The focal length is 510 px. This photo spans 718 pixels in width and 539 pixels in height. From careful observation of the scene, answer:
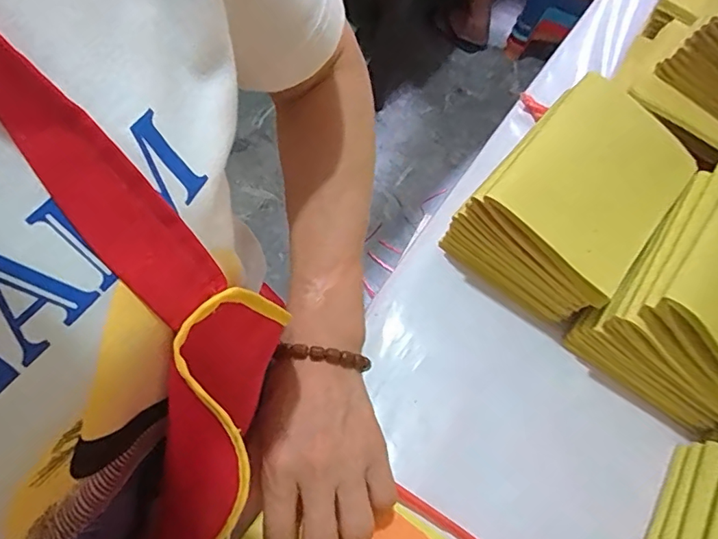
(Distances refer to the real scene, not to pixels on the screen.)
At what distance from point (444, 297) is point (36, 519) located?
0.352 m

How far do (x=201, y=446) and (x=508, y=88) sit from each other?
6.193ft

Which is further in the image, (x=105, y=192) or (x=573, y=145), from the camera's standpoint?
(x=573, y=145)

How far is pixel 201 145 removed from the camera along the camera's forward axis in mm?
175

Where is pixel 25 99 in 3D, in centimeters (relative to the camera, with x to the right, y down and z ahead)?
(-8.4, -4.3, 12.2)

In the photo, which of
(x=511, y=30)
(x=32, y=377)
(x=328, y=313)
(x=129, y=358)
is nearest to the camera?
(x=32, y=377)

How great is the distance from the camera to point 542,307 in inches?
17.23

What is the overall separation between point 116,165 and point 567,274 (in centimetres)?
33.1

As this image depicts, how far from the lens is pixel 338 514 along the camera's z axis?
0.275 m

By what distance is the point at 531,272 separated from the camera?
16.24 inches

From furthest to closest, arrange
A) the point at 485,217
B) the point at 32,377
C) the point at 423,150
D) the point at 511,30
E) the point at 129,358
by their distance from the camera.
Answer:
the point at 511,30 → the point at 423,150 → the point at 485,217 → the point at 129,358 → the point at 32,377

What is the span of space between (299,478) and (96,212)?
0.189 m

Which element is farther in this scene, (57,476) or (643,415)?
(643,415)

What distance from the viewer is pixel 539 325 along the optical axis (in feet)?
1.470

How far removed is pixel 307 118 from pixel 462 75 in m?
1.719

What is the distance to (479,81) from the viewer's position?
187.2cm

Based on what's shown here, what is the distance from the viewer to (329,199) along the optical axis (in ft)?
1.075

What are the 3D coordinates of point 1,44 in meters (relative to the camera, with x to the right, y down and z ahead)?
(-0.083, -0.052, 0.112)

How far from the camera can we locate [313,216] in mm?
324

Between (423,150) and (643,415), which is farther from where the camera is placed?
(423,150)

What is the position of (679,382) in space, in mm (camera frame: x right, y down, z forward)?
(232, 82, 391)

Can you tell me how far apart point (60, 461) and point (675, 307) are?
1.161 feet

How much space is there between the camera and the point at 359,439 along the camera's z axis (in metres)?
0.285
